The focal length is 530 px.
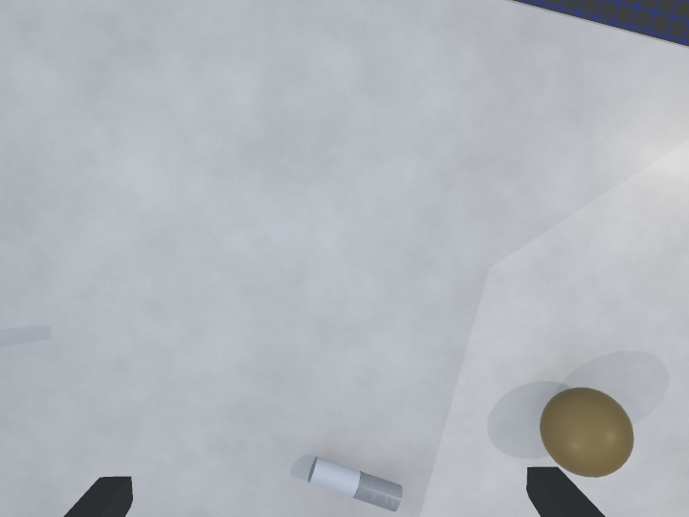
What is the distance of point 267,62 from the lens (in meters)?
0.341

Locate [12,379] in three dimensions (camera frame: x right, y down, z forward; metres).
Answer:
(-0.231, 0.084, 0.370)

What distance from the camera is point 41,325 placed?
36.5 centimetres

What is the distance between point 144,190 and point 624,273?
33.1 centimetres

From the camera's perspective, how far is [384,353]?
0.372 m

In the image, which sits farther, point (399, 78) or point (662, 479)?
point (662, 479)

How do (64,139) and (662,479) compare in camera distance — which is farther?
(662,479)

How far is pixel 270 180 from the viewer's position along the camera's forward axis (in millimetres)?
353

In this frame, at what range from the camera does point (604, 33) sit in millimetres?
342

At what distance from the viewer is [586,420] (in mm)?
330

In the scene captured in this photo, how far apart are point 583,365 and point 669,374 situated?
0.206 feet

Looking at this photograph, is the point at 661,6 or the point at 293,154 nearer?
the point at 293,154

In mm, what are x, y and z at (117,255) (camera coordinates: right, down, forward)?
(-153, -2, 358)

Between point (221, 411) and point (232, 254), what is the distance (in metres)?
0.113

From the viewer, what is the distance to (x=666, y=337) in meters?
0.374

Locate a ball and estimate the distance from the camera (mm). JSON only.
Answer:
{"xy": [587, 432], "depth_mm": 327}

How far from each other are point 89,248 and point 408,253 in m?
0.215

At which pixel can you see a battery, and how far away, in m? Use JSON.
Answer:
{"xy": [355, 483], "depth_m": 0.368}

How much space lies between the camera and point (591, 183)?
0.357 metres
